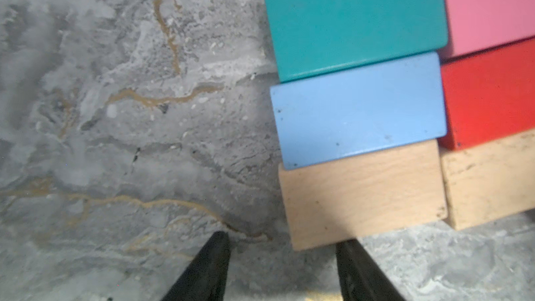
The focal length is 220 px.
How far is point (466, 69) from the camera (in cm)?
7.7
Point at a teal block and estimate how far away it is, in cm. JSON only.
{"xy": [351, 20], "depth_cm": 7.4}
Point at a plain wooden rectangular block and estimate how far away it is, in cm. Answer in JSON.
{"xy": [373, 192], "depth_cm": 8.1}
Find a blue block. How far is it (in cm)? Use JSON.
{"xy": [375, 107], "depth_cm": 7.7}
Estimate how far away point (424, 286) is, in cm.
10.1
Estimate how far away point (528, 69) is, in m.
0.078
